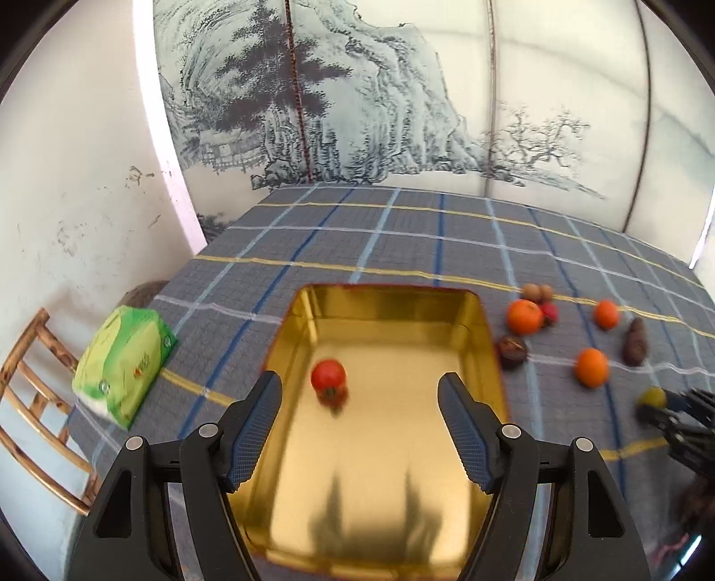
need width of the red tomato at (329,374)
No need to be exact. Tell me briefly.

About 29 mm.

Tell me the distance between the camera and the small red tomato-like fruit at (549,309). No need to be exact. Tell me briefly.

Roughly 256 mm from the viewpoint.

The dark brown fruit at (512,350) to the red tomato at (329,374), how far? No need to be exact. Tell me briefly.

~169 mm

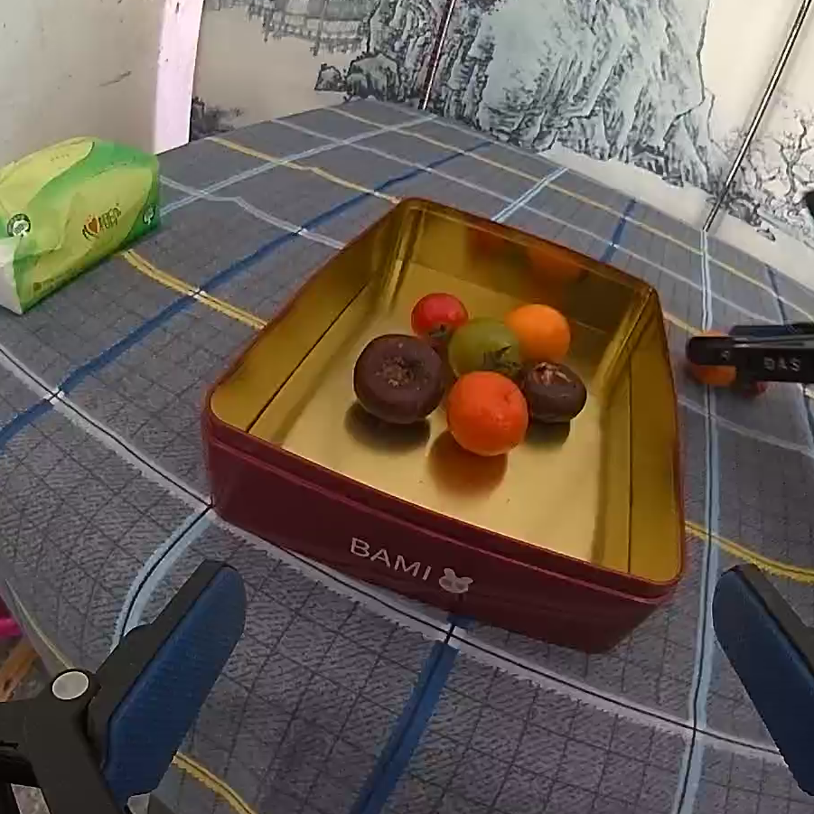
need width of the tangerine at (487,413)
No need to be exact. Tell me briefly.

About 36 mm.

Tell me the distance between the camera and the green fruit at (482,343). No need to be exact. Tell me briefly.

Roughly 275 mm from the viewpoint.

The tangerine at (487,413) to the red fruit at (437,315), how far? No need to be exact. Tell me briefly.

~78 mm

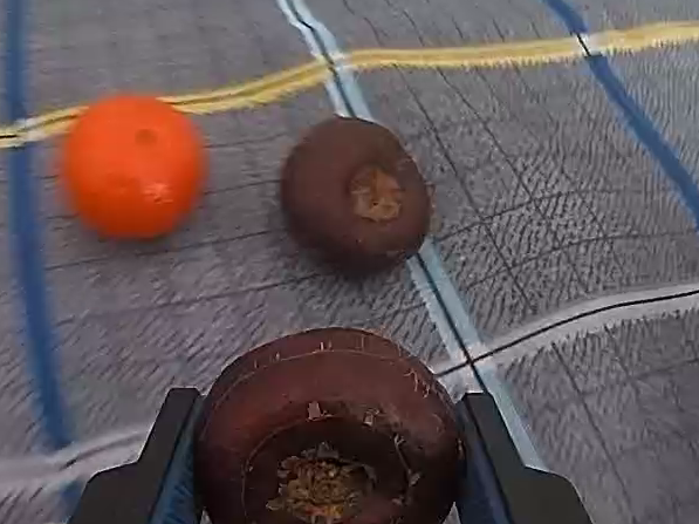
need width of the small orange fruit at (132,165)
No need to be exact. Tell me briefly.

About 37 mm.

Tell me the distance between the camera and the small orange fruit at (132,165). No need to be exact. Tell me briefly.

Roughly 174 mm from the viewpoint.

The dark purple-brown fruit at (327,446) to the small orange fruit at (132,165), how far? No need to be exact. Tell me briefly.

~101 mm

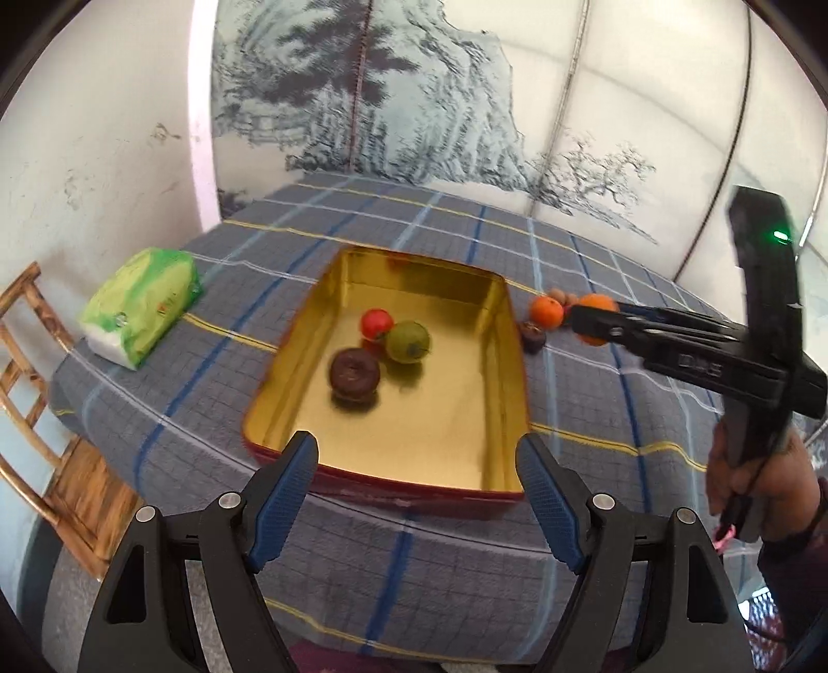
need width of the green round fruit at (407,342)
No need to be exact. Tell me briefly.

About 38 mm.

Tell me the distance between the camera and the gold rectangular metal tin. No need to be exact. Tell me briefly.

Roughly 248 mm from the viewpoint.

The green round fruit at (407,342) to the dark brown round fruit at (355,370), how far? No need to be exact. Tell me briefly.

~50 mm

